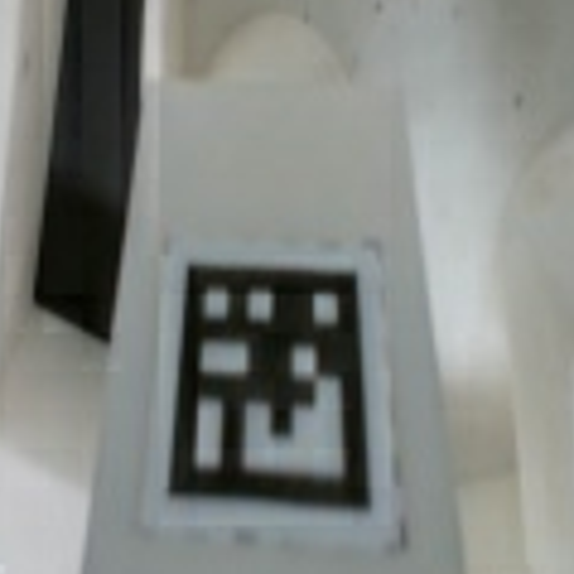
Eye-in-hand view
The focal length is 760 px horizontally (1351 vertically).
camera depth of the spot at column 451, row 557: 72 millimetres
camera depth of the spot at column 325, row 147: 101 millimetres
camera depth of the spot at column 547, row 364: 117 millimetres
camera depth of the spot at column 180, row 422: 77 millimetres
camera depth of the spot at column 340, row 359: 83 millimetres
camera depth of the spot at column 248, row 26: 135 millimetres
